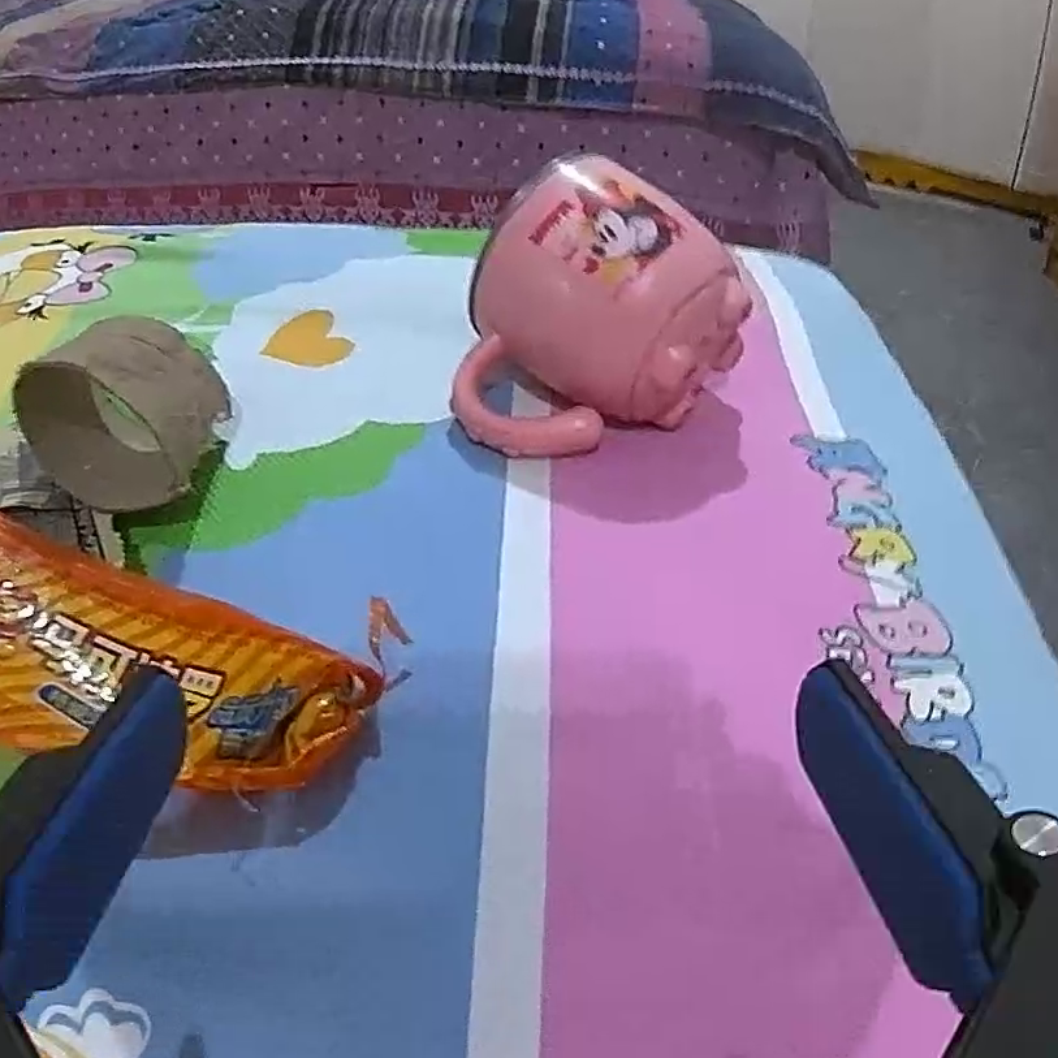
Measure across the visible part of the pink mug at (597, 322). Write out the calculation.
Physical span ~ 9.6 cm
Edge pixels: (518, 456), (672, 199)
Apparent span = sqrt((672 - 518)**2 + (456 - 199)**2) = 300 px
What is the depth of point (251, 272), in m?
0.333
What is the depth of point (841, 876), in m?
0.142
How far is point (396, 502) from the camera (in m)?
0.236
